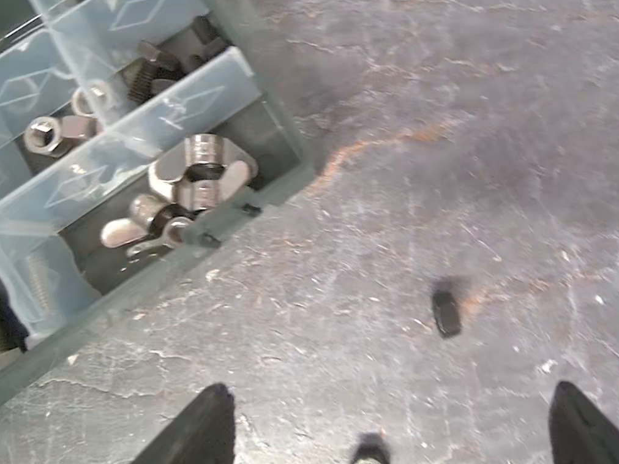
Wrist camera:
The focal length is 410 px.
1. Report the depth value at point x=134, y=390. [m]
0.269 meters
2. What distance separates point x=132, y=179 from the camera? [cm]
27.1 centimeters
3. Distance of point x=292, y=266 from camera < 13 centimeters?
no
